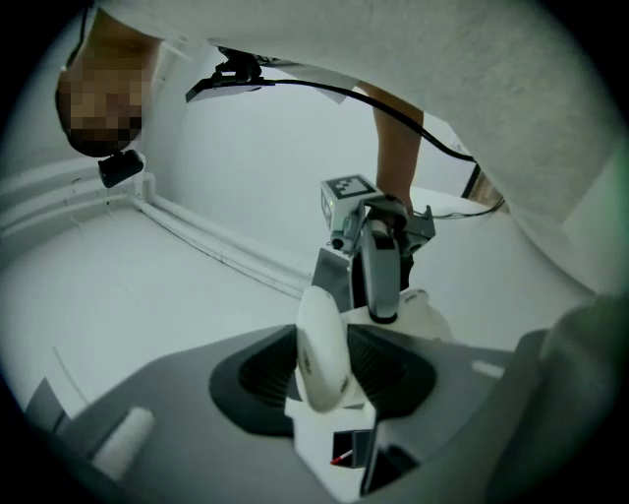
Q1. Estimate the real-world distance between pixel (267,239) and pixel (296,295).
A1. 47.3 cm

Q2. Camera-to-pixel (288,193) range?
A2. 93.3 cm

Q3. Who is nearer to the camera, pixel (267,239) or pixel (250,281)?
A3. pixel (250,281)

Q4. Let me know the depth of pixel (296,295).
A4. 92.0 cm

Q5. How far away from the viewer does pixel (298,160) sit?
A5. 83.6 cm

Q6. How far is pixel (314,160) from me, looking through this camera?
A6. 82.6 cm

Q7. What's the camera depth reading for pixel (313,147)?
A7. 79.0 cm

